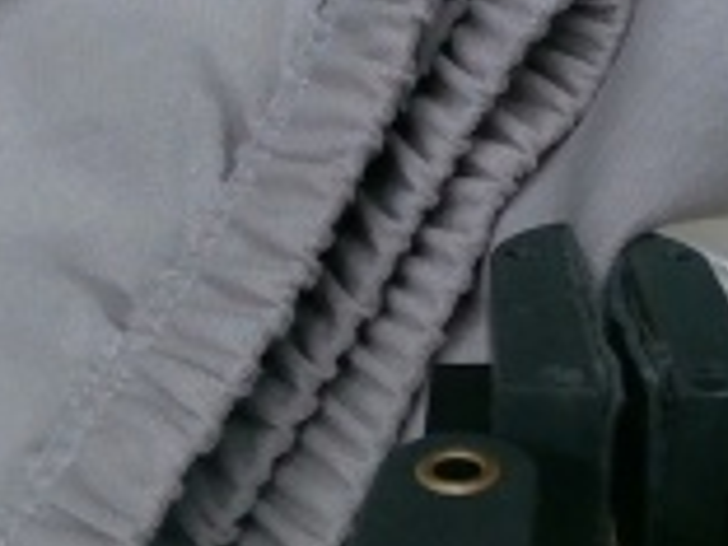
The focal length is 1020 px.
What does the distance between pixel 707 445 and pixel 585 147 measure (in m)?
0.067

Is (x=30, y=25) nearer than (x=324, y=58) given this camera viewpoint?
No

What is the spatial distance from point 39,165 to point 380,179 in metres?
0.074

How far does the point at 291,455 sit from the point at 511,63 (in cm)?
6.1

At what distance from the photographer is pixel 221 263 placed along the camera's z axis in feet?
0.461

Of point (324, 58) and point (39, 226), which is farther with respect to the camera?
point (39, 226)

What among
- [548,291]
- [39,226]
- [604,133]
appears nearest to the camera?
[548,291]

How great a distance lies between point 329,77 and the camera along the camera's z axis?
14.0 cm

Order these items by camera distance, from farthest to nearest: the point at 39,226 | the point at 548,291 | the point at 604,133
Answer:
1. the point at 39,226
2. the point at 604,133
3. the point at 548,291

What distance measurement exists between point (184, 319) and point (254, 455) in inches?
0.81

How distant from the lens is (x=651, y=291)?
0.093m

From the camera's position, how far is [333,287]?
0.138 metres

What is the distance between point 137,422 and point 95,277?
0.042 m

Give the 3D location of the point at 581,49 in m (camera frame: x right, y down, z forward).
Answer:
(0.030, -0.031, 0.138)

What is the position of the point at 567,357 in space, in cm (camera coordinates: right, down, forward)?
(1.7, 0.7, 8.3)

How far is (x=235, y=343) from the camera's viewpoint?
0.133m

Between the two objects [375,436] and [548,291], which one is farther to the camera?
[375,436]

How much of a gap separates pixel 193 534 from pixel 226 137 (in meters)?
0.066

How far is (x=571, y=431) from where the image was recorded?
0.079 m

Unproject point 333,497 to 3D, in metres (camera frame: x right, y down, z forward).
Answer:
(-0.004, 0.029, 0.137)

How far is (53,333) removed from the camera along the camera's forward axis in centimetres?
17.2

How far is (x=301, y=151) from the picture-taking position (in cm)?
13.9

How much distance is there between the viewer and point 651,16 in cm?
12.9
